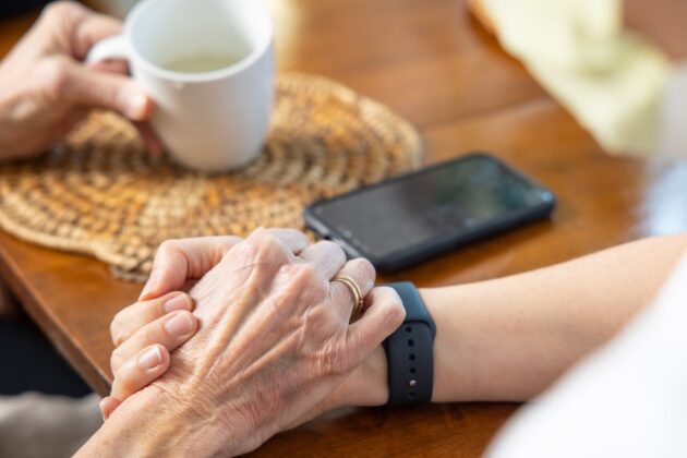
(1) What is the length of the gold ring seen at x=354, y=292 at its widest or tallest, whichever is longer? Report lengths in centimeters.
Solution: ~2.0 centimeters.
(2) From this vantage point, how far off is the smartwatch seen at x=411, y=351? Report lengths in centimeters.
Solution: ~65.3 centimeters.
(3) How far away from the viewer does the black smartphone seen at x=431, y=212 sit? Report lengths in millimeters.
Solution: ~747 millimeters.
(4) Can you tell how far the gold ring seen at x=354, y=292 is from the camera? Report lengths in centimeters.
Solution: ~65.0 centimeters.
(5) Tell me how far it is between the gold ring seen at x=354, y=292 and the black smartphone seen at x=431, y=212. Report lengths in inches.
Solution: ~4.4 inches.
